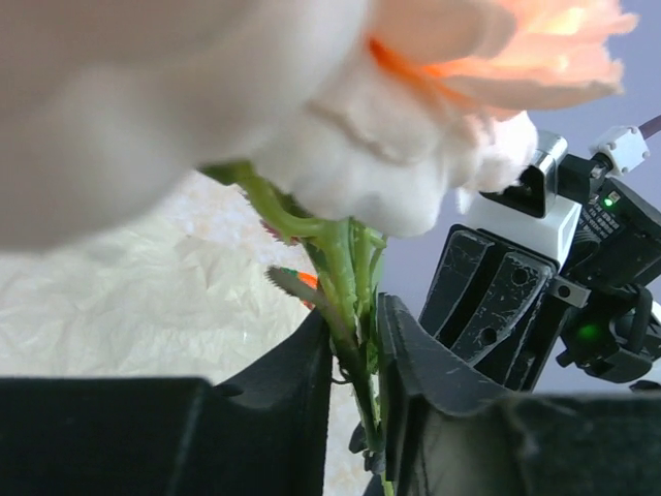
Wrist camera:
(1) Depth of pixel 135,244 from the viewer in cm? Answer in JSON.
Solution: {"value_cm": 61.1}
(2) Depth of pixel 215,265 from the viewer in cm? Answer in JSON.
Solution: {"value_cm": 65.2}
(3) Depth of pixel 564,118 from the viewer in cm? Answer in JSON.
Solution: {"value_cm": 65.2}
(4) Depth of pixel 543,444 from the viewer in cm? Answer in JSON.
Solution: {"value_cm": 3.6}
(5) Depth of pixel 436,328 from the viewer in cm? Answer in JSON.
Solution: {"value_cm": 22.6}
(6) Depth of pixel 450,250 from the viewer in cm? Answer in JSON.
Solution: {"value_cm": 23.4}
(7) distance from camera to pixel 470,297 in cm? Answer in JSON.
Solution: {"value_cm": 22.5}
(8) dist pixel 135,244 to pixel 564,118 in cm? Answer in JSON.
Solution: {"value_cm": 64.4}
